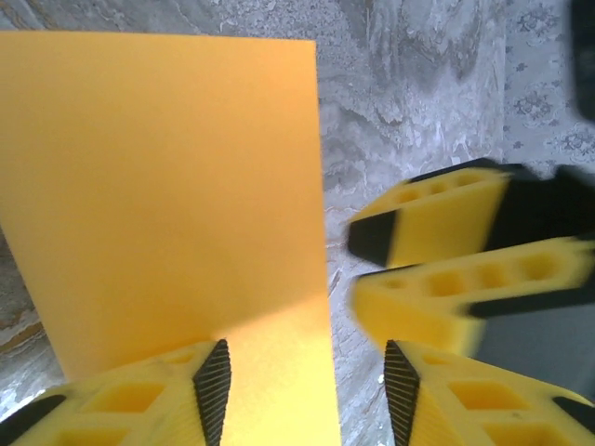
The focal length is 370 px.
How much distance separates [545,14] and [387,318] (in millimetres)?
594

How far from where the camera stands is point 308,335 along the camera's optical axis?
0.109 metres

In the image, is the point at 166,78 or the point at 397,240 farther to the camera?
the point at 397,240

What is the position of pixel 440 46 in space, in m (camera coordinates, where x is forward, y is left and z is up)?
(0.305, -0.116, 0.149)

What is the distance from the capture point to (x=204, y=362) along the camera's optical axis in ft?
0.245

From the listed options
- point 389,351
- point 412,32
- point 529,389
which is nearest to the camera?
point 529,389

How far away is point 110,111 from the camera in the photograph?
0.070 m

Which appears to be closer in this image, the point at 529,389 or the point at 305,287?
the point at 529,389

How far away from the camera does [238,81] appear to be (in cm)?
8.1

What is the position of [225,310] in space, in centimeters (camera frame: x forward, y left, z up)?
(9.2, 1.9, -2.2)

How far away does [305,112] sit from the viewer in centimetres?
9.2

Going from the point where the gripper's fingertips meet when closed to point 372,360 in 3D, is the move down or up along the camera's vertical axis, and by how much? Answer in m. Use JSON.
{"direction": "down", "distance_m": 0.064}

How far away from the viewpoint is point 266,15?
0.489 ft

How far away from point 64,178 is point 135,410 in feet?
0.152

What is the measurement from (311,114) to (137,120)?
0.042m

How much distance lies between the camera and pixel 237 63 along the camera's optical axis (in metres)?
0.080

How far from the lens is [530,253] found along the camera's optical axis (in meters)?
0.098

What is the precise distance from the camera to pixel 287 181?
0.094 metres

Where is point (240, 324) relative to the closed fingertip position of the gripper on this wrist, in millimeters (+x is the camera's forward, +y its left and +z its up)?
(3, 17, 8)

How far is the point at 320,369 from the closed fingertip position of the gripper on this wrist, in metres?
0.024

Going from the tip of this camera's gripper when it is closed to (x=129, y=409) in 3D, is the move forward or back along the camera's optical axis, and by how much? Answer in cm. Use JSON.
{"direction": "back", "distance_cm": 2.4}

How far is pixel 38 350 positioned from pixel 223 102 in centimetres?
8.3

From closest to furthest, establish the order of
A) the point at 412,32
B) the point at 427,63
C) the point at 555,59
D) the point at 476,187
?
the point at 476,187 < the point at 412,32 < the point at 427,63 < the point at 555,59

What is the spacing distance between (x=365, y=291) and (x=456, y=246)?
5.9 cm

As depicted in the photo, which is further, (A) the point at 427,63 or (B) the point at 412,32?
(A) the point at 427,63

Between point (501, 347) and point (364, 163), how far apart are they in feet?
0.499

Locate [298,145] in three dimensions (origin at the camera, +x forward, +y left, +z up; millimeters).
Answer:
(93, 1, 20)
